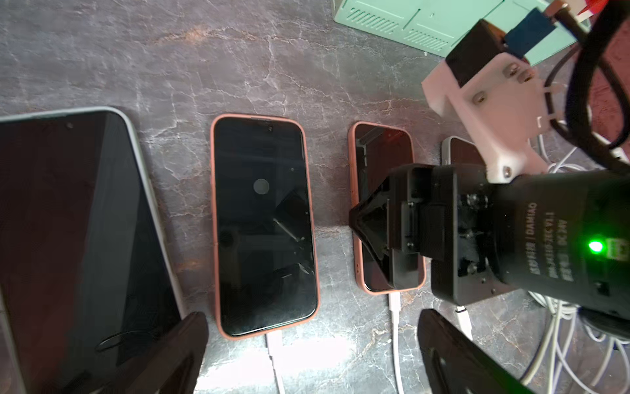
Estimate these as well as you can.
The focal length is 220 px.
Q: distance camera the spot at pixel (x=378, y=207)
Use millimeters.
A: It's roughly 164 millimeters from the lens.
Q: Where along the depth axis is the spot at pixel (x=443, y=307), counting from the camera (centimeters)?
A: Close to 22.7 centimeters.
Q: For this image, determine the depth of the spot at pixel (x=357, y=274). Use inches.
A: Roughly 7.7 inches from the viewpoint.
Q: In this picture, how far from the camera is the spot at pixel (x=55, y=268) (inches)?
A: Roughly 4.7 inches from the viewpoint.
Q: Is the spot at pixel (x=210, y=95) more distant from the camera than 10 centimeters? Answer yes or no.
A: Yes
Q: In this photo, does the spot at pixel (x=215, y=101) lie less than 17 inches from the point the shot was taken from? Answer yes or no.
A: Yes
